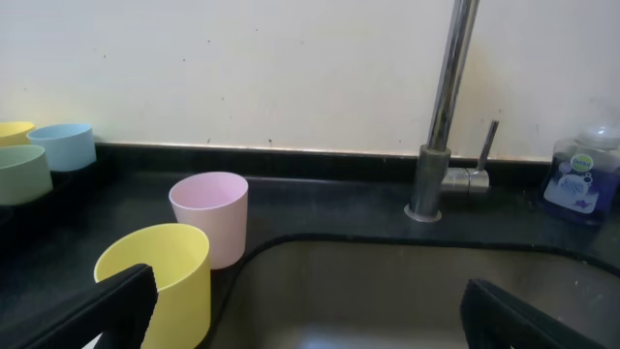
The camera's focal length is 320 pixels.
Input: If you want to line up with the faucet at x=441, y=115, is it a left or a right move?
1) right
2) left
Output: 1
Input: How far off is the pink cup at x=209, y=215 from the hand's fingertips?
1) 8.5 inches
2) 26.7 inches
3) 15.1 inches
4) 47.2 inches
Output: 1
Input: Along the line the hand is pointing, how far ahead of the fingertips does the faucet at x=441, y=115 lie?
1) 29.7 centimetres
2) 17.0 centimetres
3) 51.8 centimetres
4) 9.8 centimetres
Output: 1
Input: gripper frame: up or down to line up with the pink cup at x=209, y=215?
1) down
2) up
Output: 1
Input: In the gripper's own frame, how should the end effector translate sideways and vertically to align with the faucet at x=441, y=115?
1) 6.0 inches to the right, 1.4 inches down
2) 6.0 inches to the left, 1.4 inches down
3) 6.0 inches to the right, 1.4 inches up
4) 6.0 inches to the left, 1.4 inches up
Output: 1
